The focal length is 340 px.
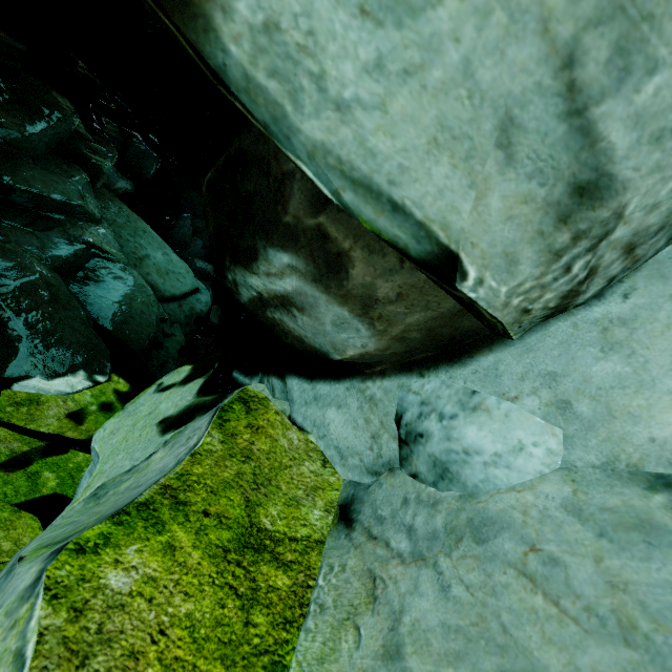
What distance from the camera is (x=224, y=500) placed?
1.16 metres

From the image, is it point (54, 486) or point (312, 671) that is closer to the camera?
point (312, 671)

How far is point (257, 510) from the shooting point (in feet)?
3.93

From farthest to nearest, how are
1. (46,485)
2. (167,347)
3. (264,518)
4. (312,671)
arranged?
(167,347) → (46,485) → (264,518) → (312,671)

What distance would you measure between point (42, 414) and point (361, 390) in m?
7.16

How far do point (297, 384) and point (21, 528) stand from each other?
453 cm

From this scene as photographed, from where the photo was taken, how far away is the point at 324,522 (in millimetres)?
1284

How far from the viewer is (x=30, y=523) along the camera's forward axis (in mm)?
4043

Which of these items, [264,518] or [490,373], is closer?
[490,373]

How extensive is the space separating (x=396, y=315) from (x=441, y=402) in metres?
0.36

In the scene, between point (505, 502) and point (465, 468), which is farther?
point (465, 468)

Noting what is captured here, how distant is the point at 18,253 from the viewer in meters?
7.86

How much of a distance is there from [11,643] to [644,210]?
1486 millimetres

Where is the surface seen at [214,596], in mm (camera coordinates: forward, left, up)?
(921, 332, -715)

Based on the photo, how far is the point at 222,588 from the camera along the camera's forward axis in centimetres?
95

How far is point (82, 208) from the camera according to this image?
34.7 feet

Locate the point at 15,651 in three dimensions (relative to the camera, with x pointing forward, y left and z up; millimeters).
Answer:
(669, 639, -628)

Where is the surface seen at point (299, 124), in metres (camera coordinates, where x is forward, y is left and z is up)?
(0.57, 0.06, 0.36)

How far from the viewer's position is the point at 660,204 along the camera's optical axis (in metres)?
0.60

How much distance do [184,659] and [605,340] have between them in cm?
129

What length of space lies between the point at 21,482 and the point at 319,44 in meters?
6.81

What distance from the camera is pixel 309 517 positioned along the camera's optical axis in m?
1.28

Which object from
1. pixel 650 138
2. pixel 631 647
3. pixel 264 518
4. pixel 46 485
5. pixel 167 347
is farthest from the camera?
pixel 167 347
